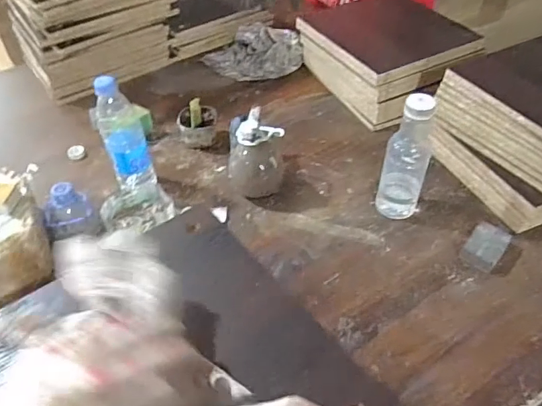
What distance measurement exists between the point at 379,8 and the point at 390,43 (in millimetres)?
84

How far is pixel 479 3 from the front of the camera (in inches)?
81.71

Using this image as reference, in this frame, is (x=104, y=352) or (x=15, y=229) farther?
(x=15, y=229)

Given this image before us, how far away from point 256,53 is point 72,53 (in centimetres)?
39.0

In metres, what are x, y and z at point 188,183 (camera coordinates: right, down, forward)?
(-0.147, -0.034, 0.823)

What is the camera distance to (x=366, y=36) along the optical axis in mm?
1058

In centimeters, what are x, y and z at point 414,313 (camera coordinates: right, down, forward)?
(19.9, 15.3, 64.4)

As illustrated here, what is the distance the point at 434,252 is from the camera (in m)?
0.71

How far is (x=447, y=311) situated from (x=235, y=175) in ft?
1.25

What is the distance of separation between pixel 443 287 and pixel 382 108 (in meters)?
0.38

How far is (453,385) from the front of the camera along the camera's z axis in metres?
0.57

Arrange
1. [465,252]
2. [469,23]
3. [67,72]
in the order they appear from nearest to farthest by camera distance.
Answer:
1. [465,252]
2. [67,72]
3. [469,23]

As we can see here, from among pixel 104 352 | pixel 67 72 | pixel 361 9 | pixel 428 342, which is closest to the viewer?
pixel 104 352

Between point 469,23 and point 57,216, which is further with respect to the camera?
point 469,23

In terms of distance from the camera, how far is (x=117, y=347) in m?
0.30

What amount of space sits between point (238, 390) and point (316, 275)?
376mm

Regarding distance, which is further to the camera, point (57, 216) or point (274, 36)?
point (274, 36)

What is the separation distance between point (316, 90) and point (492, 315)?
1.938 ft

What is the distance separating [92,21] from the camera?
0.92 meters

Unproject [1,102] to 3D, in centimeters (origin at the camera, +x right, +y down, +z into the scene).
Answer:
(-60.9, -22.8, 102.9)

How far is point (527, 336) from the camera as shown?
62.3 cm

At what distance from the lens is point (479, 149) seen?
79.2 cm

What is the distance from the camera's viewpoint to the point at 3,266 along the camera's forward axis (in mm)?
625
